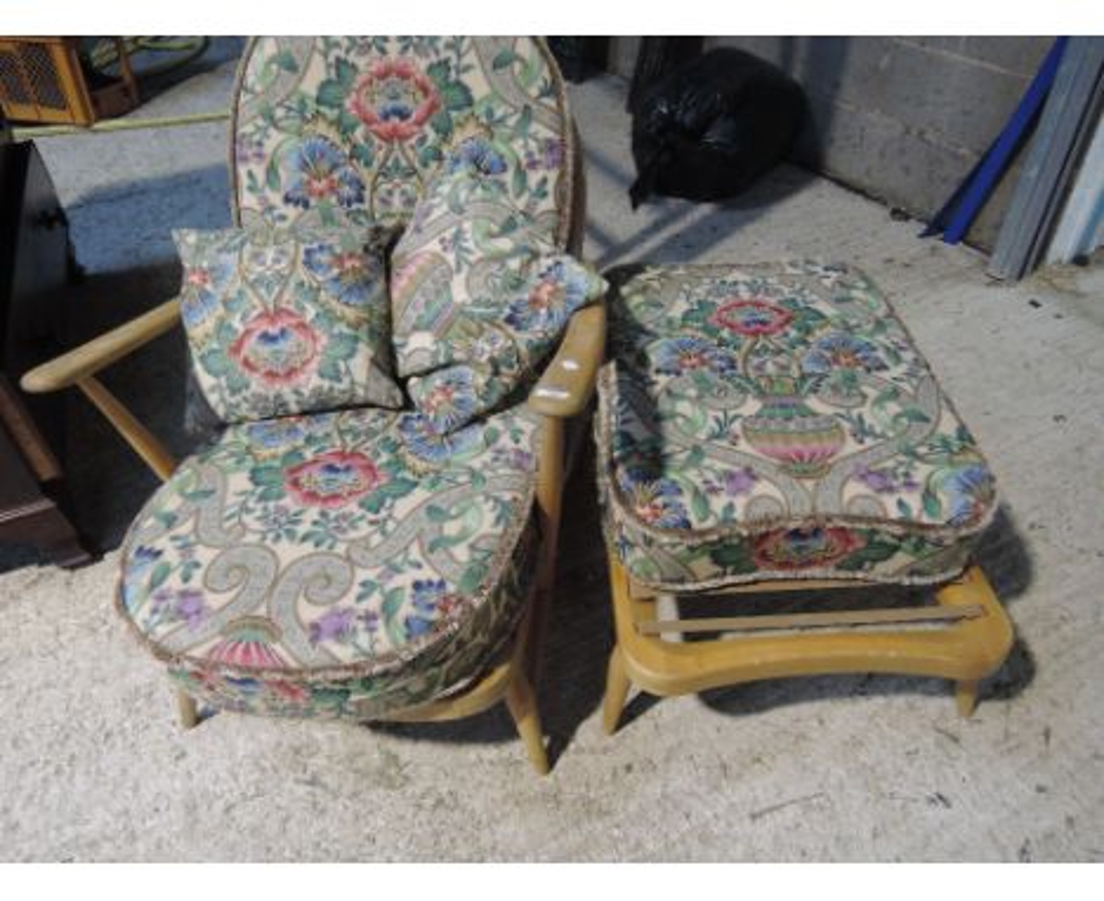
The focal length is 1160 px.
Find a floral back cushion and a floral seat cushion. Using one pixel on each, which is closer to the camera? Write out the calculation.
Floral back cushion: at (392, 126), depth ≈ 170.3 cm
Floral seat cushion: at (336, 560), depth ≈ 143.4 cm
Depths: 143.4 < 170.3
Closer: floral seat cushion
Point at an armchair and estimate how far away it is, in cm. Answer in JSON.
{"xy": [206, 491], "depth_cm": 153.3}
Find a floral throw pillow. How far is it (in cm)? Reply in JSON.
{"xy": [477, 291], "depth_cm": 159.9}
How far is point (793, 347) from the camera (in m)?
1.67
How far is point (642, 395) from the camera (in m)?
1.61
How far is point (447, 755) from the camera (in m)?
1.63
